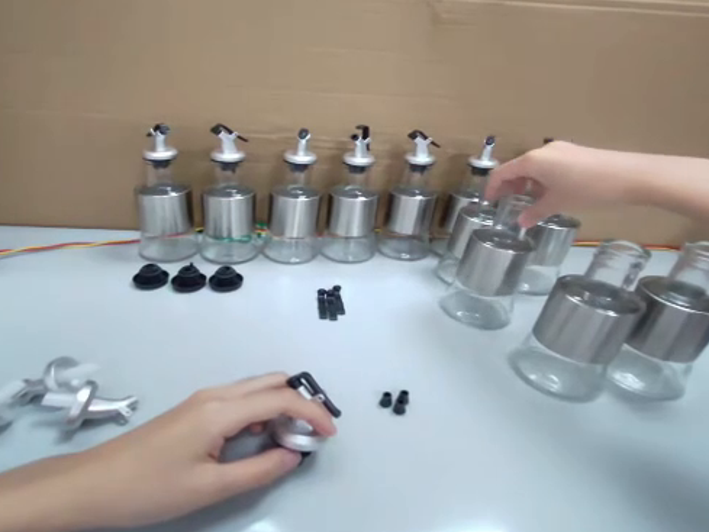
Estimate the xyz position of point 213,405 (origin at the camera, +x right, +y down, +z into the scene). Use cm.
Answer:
(-7.4, 9.2, 25.9)

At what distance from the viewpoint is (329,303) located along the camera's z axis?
0.438 metres

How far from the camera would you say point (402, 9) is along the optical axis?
38.0cm

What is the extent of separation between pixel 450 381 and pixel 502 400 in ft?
0.123

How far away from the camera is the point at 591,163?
283 mm

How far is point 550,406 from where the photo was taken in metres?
0.364

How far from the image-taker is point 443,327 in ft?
1.393

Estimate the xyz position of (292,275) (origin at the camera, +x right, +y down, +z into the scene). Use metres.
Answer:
(-0.065, 0.010, 0.483)

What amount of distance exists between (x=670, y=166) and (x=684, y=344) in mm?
183

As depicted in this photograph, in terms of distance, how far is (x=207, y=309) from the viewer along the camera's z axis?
41.9cm

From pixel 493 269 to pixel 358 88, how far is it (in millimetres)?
273

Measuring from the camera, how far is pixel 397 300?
0.451 m

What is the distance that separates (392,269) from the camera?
0.510 meters

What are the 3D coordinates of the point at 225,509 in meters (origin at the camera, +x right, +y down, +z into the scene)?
(-0.065, 0.154, 0.262)

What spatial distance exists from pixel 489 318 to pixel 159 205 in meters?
0.347

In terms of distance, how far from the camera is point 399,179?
0.502 m
